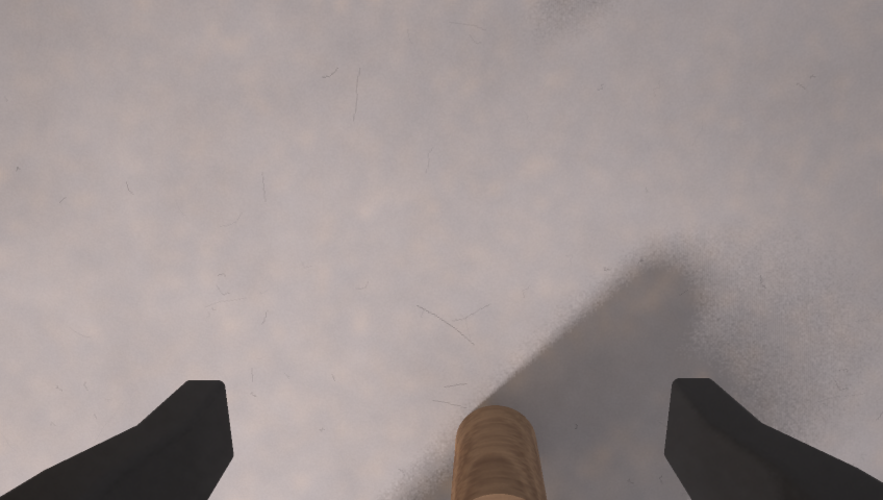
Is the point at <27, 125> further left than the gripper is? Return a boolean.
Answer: True
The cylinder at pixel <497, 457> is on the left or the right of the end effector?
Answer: right
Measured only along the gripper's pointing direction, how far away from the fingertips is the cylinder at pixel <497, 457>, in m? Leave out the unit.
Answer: 0.043
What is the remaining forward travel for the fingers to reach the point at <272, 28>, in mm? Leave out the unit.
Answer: 87
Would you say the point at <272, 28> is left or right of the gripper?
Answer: left
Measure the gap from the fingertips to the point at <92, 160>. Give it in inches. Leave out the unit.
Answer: 6.2
